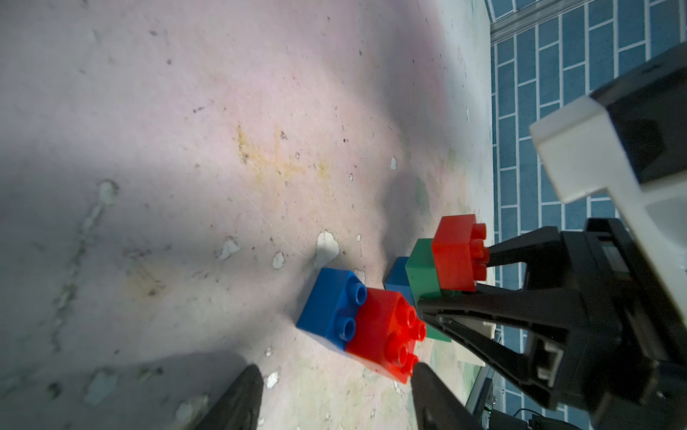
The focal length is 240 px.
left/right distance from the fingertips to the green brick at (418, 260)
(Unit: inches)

2.1 in to the right

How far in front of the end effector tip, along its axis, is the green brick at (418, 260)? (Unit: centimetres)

6.9 cm

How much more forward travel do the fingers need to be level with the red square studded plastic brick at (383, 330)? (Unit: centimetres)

1.2 cm

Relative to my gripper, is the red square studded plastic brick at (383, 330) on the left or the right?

right

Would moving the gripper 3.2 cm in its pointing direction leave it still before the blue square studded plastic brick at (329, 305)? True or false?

false

